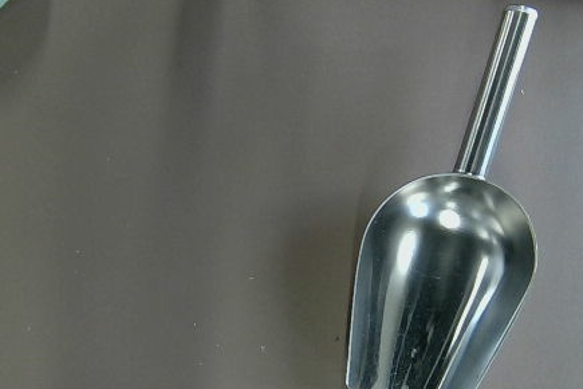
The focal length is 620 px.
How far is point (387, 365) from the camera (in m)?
0.365
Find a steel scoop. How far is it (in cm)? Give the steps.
Location: (448, 250)
Endpoints: (405, 186), (534, 243)
Apparent span = sqrt((534 - 405)^2 + (243 - 186)^2) = 141 px
True span: about 7.7 cm
Depth = focal length * true span / apparent span = 620 * 7.7 / 141 = 33.9 cm
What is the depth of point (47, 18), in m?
0.379
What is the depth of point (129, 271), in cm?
37.5
